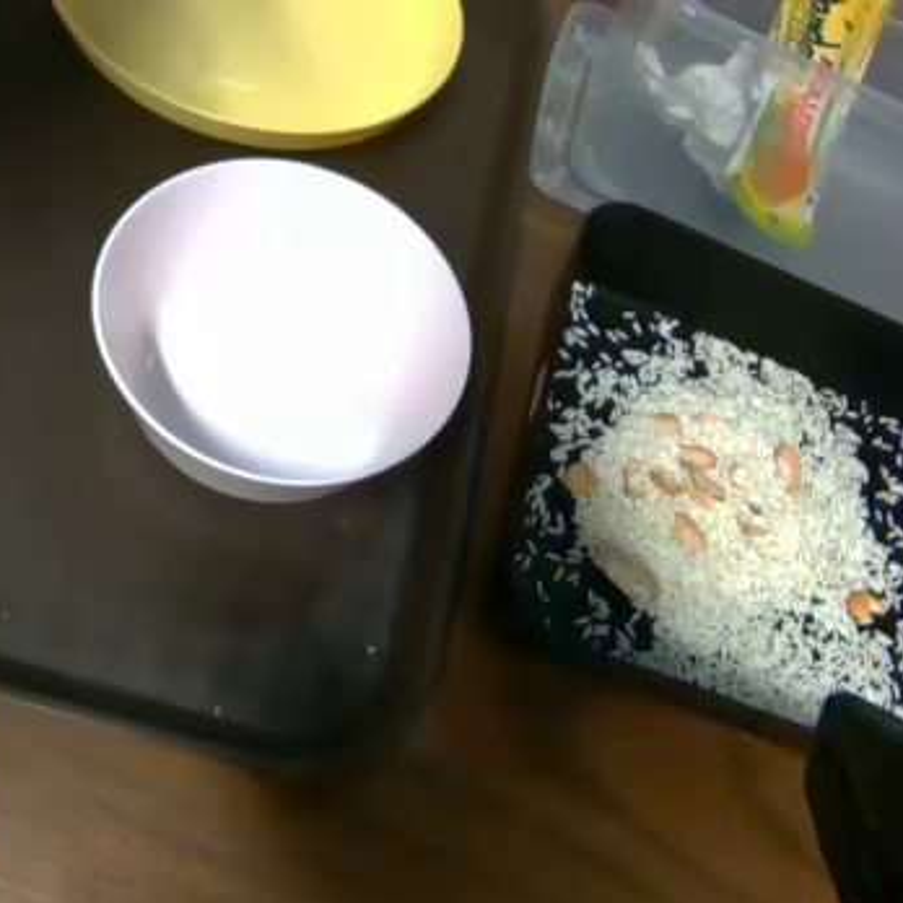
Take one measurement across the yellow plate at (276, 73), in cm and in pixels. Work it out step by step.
Actual size ≈ 14.7 cm
Edges: (107, 75), (450, 75)
Size in the image = 450 - 107 = 343 px
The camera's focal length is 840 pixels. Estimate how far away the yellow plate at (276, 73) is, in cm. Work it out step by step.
Distance from the camera = focal length · actual size / size in the image = 840 · 14.7 / 343 = 36.0 cm
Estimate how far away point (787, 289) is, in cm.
35.4
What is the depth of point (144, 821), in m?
0.241
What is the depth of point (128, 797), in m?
0.242
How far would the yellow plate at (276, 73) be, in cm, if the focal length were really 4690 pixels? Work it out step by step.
Distance from the camera = focal length · actual size / size in the image = 4690 · 14.7 / 343 = 201.0 cm
